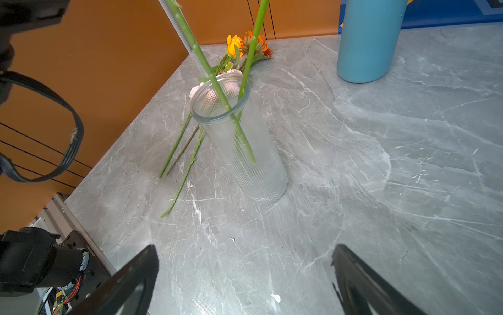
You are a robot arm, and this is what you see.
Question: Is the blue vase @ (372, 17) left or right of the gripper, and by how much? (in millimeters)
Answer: Best guess: 211 mm right.

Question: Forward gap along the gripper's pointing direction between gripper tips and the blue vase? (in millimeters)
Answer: Around 283 mm forward.

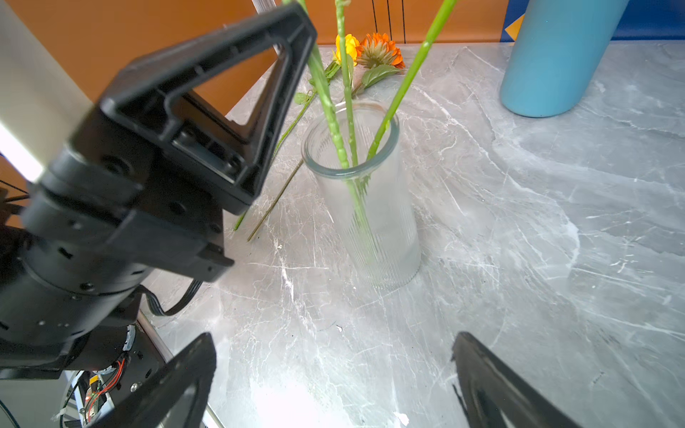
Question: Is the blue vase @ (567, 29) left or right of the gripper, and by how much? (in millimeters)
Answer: Best guess: 261 mm right.

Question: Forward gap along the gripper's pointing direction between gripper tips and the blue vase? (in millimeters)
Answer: Around 254 mm forward.

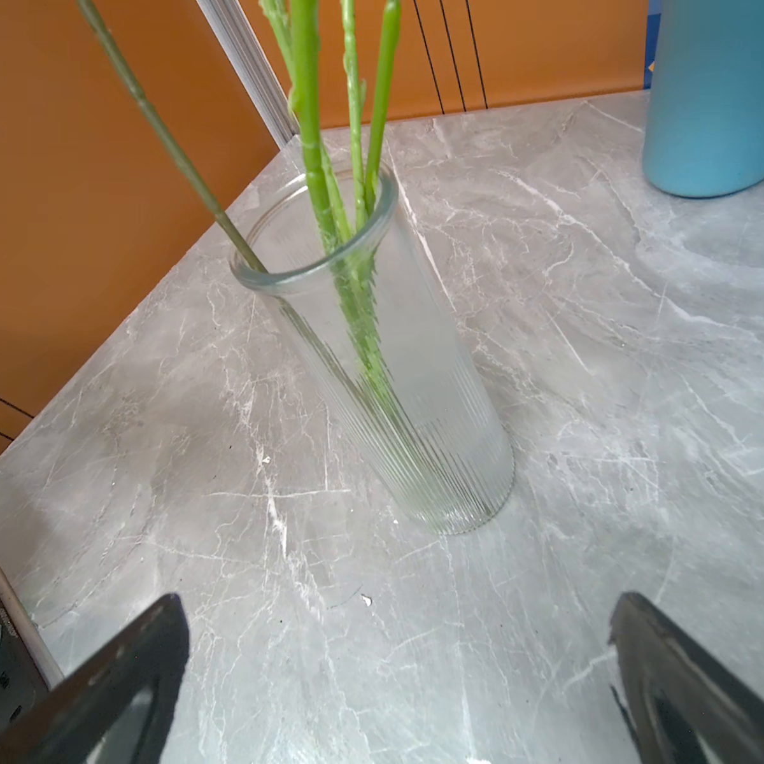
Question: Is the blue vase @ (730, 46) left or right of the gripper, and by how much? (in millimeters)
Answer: Best guess: 219 mm right.

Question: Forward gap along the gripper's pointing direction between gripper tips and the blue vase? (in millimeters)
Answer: Around 272 mm forward.

